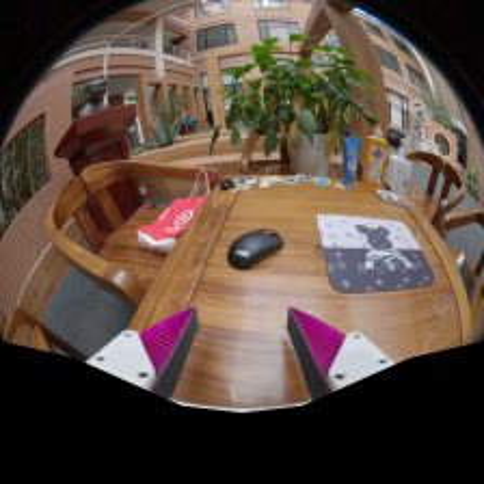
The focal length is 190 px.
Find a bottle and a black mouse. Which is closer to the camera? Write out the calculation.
Bottle: at (374, 163), depth ≈ 44.1 cm
Black mouse: at (249, 249), depth ≈ 29.7 cm
Compare the depths: 29.7 < 44.1
Closer: black mouse
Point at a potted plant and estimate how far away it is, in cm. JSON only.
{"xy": [314, 109], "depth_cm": 79.4}
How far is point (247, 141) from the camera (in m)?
1.002
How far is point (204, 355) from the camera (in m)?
0.193
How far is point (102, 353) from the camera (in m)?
0.066
